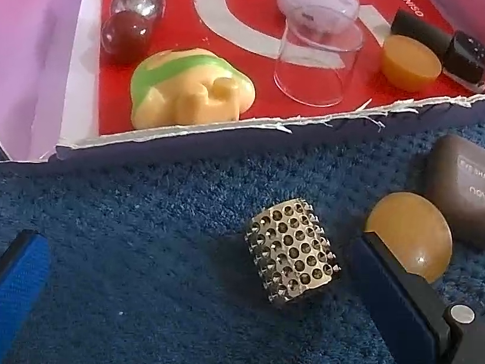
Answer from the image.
[request] Counting pixel rows from the top of the image, which of the orange puck or the brown eye shadow compact has the higher row index?
[reply] The brown eye shadow compact
[request] If the orange puck were slid sideways to the nearer side edge of the photo, which edge would it reach, right or left?
[reply] Right
[request] A point further along the ray from the orange ball at <412, 236> past the studded metal cylinder at <290, 253> lies on which side of the studded metal cylinder at <290, 253>, left or right?
[reply] Left
[request] To stop the brown eye shadow compact from being pushed sideways into the studded metal cylinder at <290, 253>, which side of the brown eye shadow compact should a stopper go on, left or right, as the camera sees it?
[reply] Left
[request] To move the brown eye shadow compact farther from the middle of the picture, which way would it have to go, right or left?
[reply] Right
[request] If the orange puck were nudged slightly to the right in the image, would the gap between it and the dark red ball at <128, 36> in the photo shrink?
[reply] No
